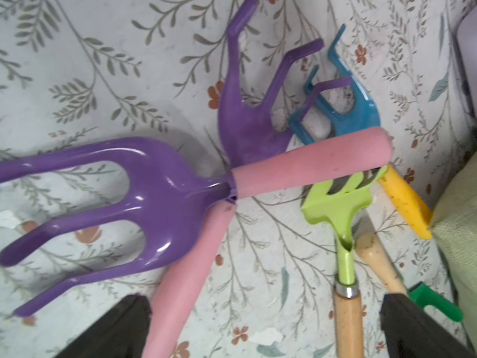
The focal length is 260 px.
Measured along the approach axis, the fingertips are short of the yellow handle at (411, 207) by 12.9cm.
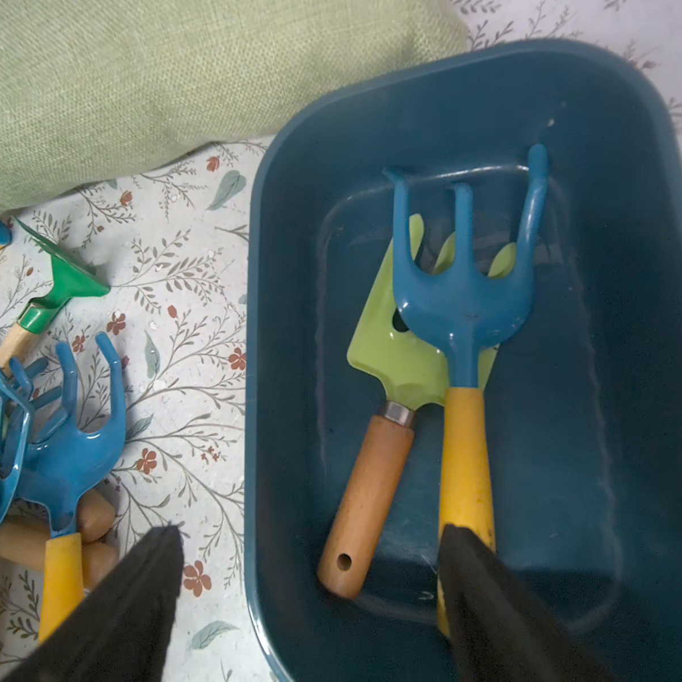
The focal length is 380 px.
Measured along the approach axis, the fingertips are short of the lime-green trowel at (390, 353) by 11.4cm.
